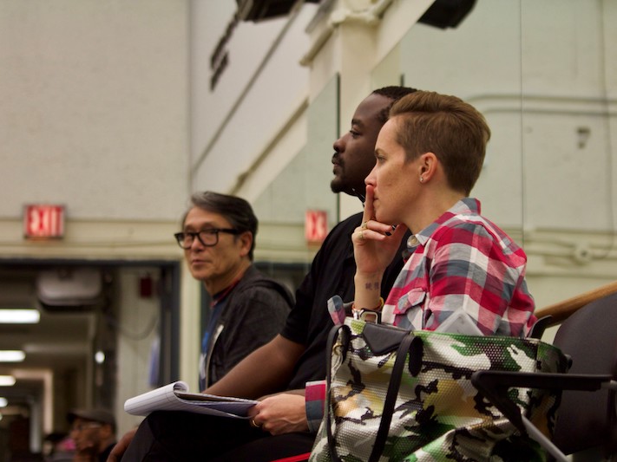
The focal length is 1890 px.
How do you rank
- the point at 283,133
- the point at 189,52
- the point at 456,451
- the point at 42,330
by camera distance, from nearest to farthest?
the point at 456,451 → the point at 283,133 → the point at 189,52 → the point at 42,330

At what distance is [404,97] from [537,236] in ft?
7.53

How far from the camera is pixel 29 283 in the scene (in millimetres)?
18134

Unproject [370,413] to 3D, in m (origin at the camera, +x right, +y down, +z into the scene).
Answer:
(0.09, 0.25, 2.62)

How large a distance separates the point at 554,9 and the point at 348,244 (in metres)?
1.39

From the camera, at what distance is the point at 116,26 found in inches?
538

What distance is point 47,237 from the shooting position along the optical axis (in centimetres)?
1283

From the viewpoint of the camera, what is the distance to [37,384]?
3130 centimetres

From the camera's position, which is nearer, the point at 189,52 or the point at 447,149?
the point at 447,149

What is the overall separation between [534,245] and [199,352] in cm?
747

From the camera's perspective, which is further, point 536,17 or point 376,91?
point 536,17

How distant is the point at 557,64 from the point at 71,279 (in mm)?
9415

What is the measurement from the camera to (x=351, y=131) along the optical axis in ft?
13.9

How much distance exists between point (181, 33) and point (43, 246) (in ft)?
6.76

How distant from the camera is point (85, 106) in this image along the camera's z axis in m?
13.4

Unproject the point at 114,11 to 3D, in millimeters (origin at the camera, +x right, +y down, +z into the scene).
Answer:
(-1406, -1595, 13710)

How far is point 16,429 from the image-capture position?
108 ft

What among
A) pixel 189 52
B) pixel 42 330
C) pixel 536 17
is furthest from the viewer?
pixel 42 330

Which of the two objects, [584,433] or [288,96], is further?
[288,96]

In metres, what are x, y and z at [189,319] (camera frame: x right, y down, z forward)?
(-0.83, 0.62, 13.14)

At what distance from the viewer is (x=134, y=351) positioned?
1579 cm

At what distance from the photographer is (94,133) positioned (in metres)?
13.3

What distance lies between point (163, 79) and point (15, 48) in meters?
1.11
